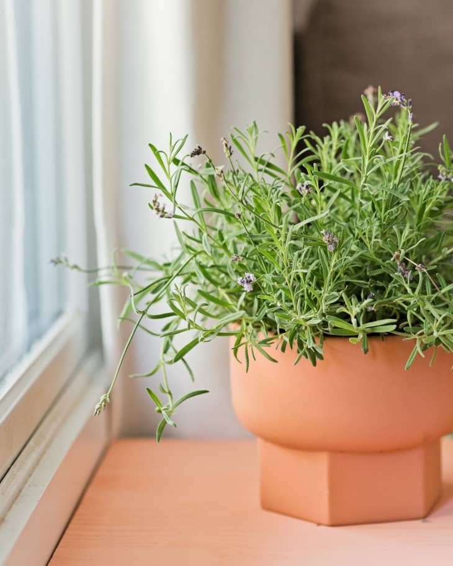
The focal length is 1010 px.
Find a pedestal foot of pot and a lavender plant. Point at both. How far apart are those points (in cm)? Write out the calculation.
Pedestal foot of pot: pixel (350, 484), depth: about 84.1 cm
Lavender plant: pixel (299, 245), depth: about 78.1 cm
Offset in the image plane: about 20.2 cm
Depth offset = 84.1 - 78.1 = 6.0 cm
Straight-line distance = sqrt(offset in the image plane^2 + depth offset^2) = sqrt(20.2^2 + 6.0^2) = 21.1 cm
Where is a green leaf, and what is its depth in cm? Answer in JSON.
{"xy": [334, 178], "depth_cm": 75.3}
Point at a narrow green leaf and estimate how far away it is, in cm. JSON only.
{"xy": [188, 397], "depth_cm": 76.7}
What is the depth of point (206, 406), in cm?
107.4
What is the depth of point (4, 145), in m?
0.897
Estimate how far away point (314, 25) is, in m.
1.090
